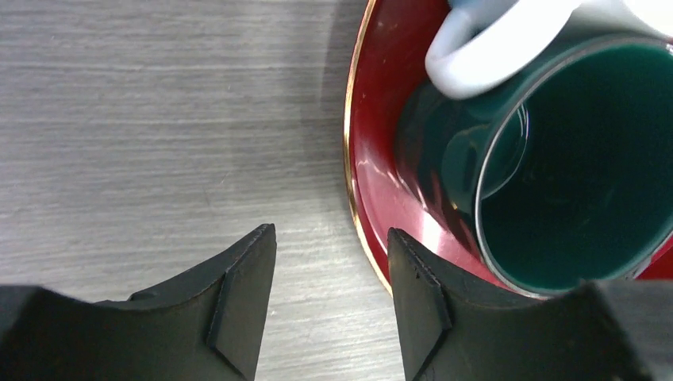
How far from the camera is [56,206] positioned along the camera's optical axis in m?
0.16

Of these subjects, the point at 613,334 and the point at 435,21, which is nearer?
the point at 613,334

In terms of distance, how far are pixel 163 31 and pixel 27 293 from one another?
0.476ft

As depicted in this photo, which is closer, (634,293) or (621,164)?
(634,293)

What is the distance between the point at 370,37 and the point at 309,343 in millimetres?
179

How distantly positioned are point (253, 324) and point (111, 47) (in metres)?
0.13

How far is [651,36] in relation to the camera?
96 mm

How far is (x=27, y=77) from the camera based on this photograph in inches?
5.62

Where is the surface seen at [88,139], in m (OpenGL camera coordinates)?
(-0.113, 0.024, -0.154)

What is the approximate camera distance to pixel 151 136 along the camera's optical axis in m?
0.16

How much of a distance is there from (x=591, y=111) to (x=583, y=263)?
63mm

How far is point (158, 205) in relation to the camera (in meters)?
0.17

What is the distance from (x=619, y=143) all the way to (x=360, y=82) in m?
0.11

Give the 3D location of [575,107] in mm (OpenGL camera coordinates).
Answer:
(105, 37, -149)

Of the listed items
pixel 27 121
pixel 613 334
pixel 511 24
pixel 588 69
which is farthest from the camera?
pixel 27 121

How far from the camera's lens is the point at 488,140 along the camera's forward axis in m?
0.10

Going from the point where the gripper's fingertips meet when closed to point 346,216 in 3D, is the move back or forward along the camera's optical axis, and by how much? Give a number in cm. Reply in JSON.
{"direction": "forward", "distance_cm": 4.3}

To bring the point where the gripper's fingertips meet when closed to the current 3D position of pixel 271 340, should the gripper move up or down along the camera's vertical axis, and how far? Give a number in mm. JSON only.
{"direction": "down", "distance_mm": 72}

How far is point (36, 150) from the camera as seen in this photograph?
5.97 inches

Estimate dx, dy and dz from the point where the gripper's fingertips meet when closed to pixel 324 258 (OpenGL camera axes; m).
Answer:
(-0.005, -0.020, -0.049)

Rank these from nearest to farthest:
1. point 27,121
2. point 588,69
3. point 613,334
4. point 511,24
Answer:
1. point 613,334
2. point 511,24
3. point 588,69
4. point 27,121

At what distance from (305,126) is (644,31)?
0.13 m

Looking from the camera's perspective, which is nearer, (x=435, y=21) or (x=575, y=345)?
(x=575, y=345)

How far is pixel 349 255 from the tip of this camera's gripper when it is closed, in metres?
0.06

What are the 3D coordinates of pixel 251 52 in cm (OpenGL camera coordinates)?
(-3.9, 6.4, -15.7)

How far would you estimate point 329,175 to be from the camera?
18.3cm

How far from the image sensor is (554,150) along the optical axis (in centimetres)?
17.0
